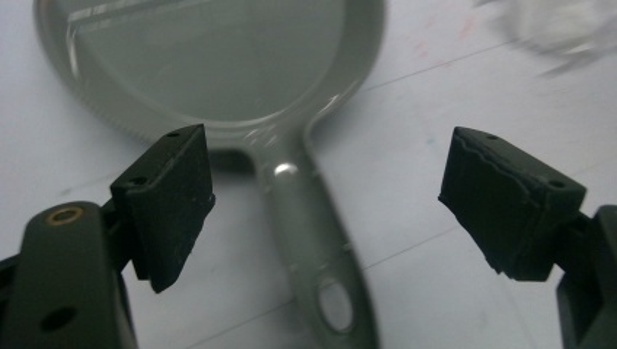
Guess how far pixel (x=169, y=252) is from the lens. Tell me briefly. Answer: Roughly 3.1 inches.
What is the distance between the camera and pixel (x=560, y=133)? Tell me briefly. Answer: Roughly 7.4 inches from the viewpoint.
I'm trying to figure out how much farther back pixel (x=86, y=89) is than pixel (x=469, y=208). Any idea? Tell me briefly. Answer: 3.0 inches farther.
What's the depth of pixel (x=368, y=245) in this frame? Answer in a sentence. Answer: That's 6.5 inches.
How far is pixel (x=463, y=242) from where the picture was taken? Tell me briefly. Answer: Maybe 6.6 inches.
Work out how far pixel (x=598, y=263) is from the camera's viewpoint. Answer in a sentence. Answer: I'd say 2.4 inches.
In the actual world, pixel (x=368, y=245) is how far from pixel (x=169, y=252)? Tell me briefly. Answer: Straight line: 4.3 inches.
